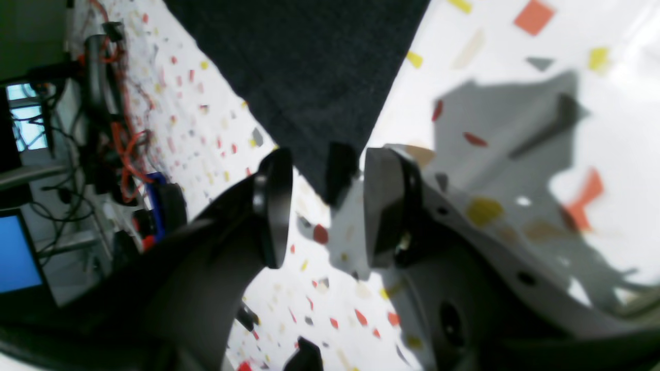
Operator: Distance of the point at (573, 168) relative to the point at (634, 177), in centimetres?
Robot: 1.4 centimeters
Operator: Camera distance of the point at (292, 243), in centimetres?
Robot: 19.3 centimeters
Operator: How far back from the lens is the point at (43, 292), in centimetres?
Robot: 73.7 centimeters
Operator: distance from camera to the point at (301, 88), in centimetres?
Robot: 15.6 centimeters
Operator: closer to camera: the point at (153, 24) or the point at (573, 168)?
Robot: the point at (573, 168)
